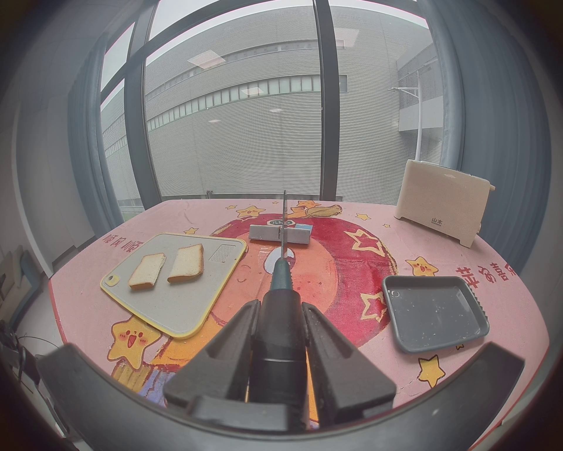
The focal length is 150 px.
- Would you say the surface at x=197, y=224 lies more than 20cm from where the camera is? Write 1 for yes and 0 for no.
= 1
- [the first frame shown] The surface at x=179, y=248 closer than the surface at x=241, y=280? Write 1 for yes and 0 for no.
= 0
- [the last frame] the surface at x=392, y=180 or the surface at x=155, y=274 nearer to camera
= surface at x=155, y=274
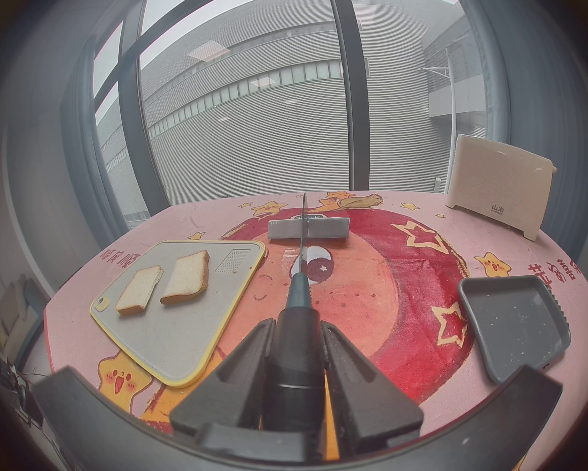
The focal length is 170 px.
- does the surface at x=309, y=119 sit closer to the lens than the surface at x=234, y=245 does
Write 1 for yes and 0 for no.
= 0
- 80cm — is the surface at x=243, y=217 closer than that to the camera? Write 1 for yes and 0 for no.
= 1
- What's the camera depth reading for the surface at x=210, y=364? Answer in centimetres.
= 10.2
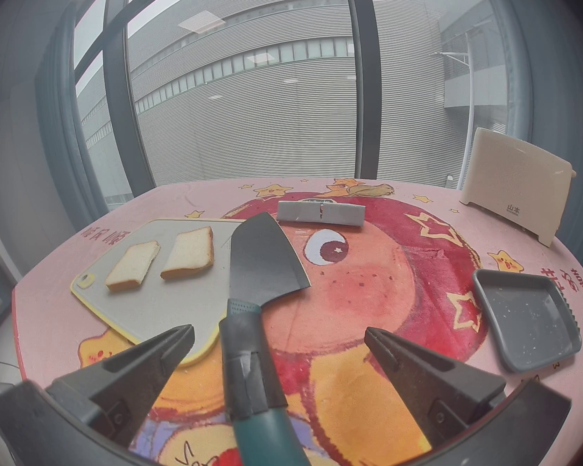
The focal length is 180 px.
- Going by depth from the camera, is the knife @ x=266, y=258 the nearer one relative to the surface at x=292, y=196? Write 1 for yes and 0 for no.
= 1
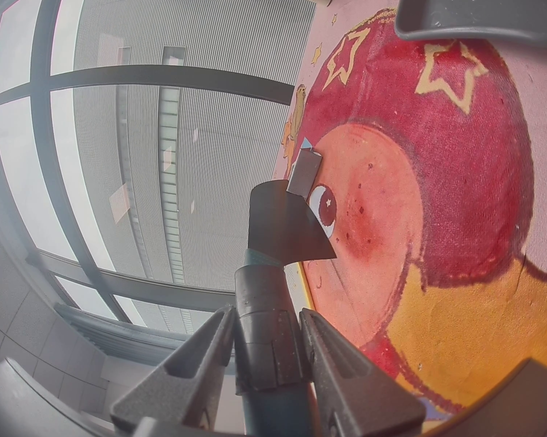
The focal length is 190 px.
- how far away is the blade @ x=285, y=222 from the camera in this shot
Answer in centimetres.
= 14.9
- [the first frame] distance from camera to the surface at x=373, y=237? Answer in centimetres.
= 29.2
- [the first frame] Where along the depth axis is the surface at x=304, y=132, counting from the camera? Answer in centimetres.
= 71.8
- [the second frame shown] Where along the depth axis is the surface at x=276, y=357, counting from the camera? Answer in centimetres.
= 6.1
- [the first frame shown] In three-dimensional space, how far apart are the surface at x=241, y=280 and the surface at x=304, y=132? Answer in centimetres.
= 77.9
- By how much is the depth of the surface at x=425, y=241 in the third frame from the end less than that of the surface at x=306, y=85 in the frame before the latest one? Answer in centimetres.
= 43.4
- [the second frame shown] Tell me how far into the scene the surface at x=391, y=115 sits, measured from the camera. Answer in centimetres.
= 53.7
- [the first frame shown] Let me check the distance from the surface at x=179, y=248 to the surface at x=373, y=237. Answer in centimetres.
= 38.8
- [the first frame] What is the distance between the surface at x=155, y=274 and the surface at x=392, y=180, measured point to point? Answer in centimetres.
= 99.4
